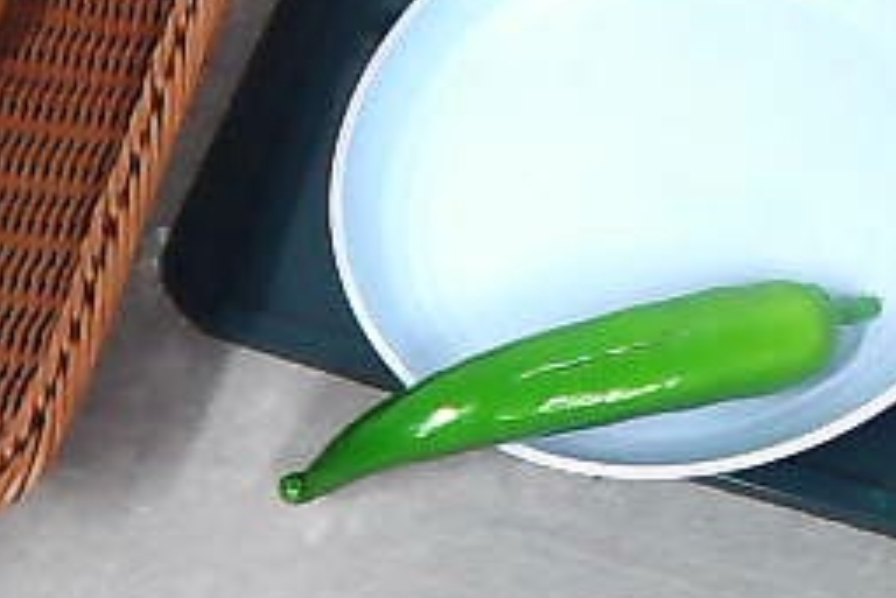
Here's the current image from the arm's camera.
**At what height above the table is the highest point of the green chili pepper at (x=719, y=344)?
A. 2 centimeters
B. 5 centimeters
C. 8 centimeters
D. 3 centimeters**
B

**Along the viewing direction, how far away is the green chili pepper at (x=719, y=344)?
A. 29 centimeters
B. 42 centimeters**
B

